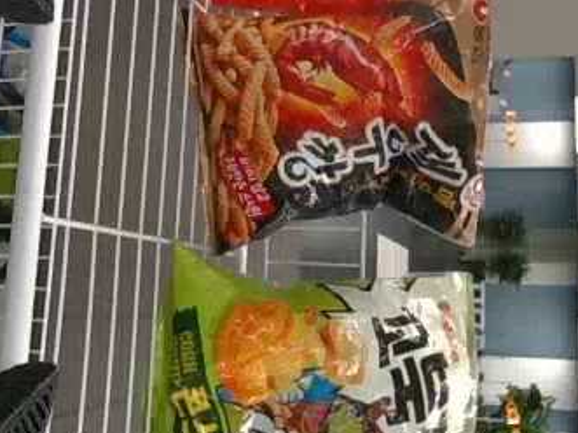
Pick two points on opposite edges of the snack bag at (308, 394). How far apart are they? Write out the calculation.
Actual span ≈ 21.6 cm
Edge pixels: (153, 386), (476, 404)
Span in the image = √((476 − 153)² + (404 − 386)²) = 324 px
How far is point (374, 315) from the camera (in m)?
0.445
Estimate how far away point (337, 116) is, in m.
0.433
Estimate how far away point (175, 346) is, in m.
0.404
